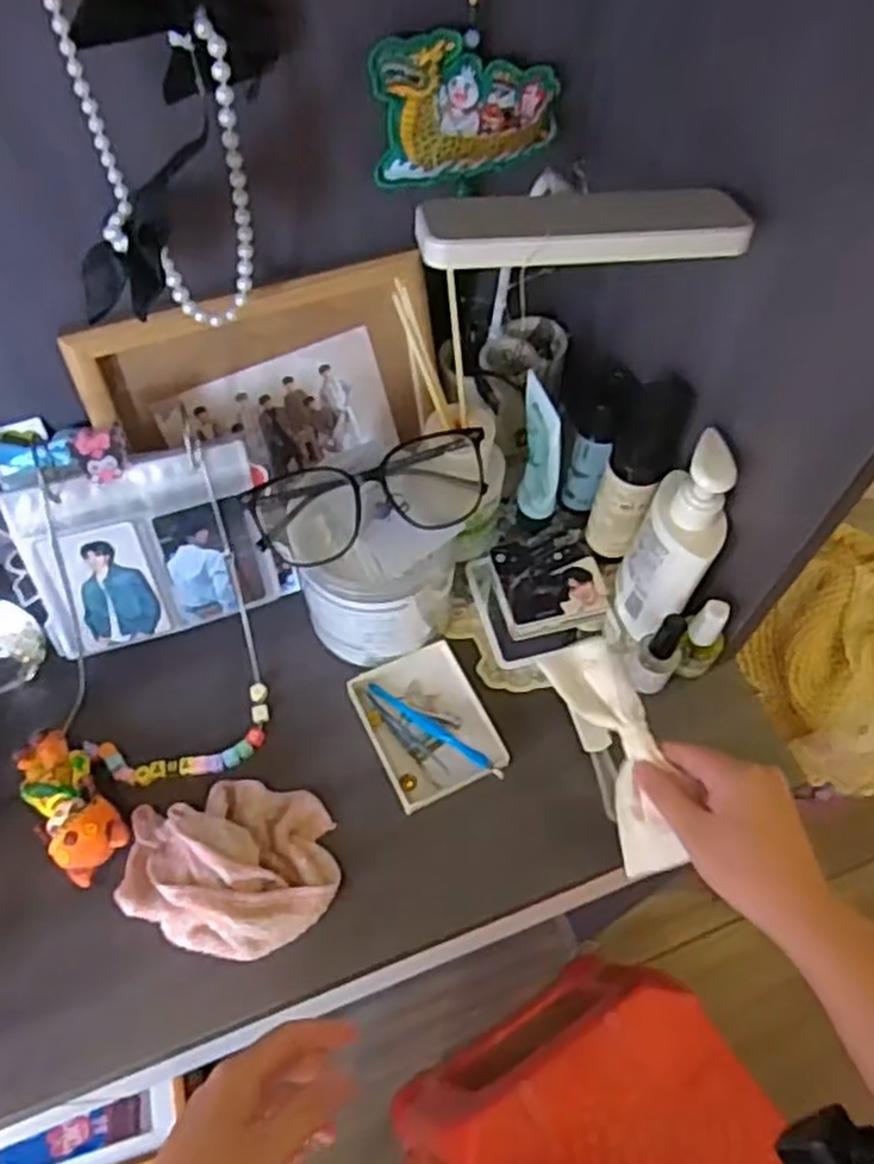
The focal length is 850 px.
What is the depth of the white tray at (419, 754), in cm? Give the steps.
Edges: (396, 659), (458, 791)
Real size: about 9.4 cm
Apparent size = sqrt((458 - 396)^2 + (791 - 659)^2) = 146 px
Depth = focal length * real size / apparent size = 850 * 9.4 / 146 = 54.7 cm
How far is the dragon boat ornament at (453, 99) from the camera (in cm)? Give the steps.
Edges: (371, 90), (561, 90)
Real size: about 10.4 cm
Apparent size = 561 - 371 = 190 px
Depth = focal length * real size / apparent size = 850 * 10.4 / 190 = 46.5 cm
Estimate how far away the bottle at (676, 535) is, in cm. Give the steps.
Edges: (724, 437), (627, 636)
Real size: about 13.8 cm
Apparent size = sqrt((724 - 627)^2 + (636 - 437)^2) = 221 px
Depth = focal length * real size / apparent size = 850 * 13.8 / 221 = 53.1 cm
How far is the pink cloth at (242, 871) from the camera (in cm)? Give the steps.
Edges: (115, 889), (339, 889)
Real size: about 12.9 cm
Apparent size = 339 - 115 = 224 px
Depth = focal length * real size / apparent size = 850 * 12.9 / 224 = 49.0 cm
